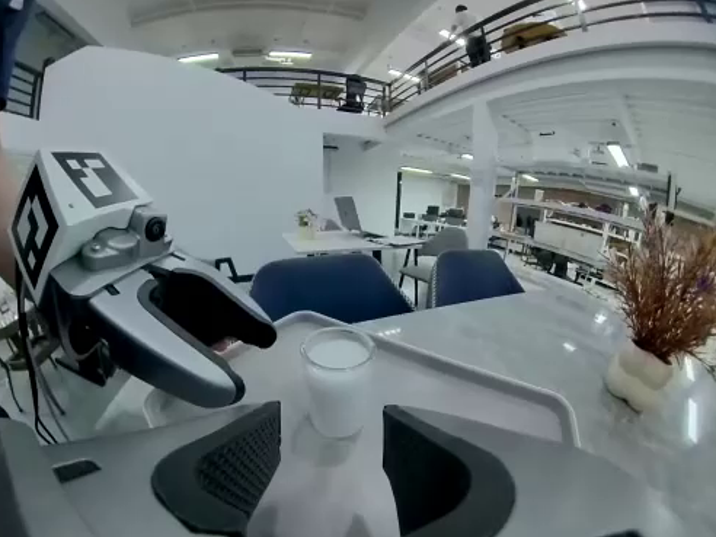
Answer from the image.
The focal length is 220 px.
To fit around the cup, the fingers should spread 4.9 centimetres.
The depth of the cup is 14.7 centimetres.
